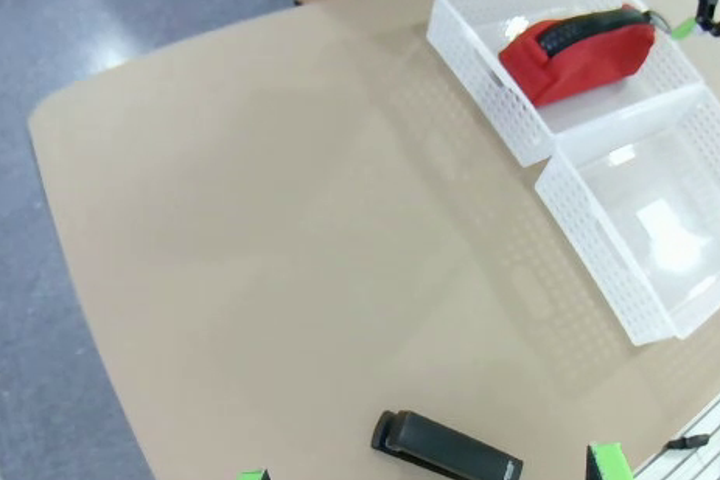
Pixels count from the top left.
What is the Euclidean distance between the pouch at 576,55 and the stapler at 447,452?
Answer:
approx. 41.9 cm
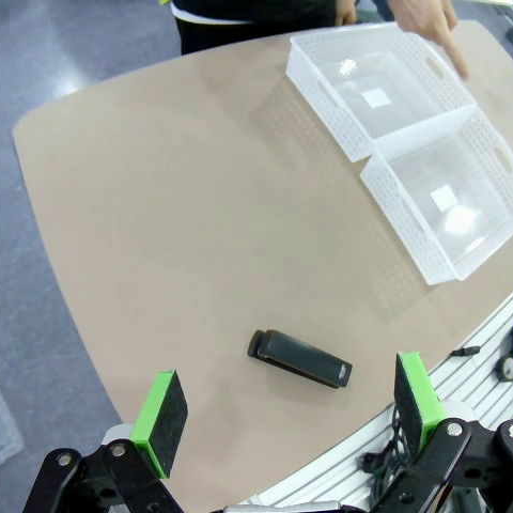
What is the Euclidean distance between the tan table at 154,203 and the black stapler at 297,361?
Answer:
approx. 26.1 cm
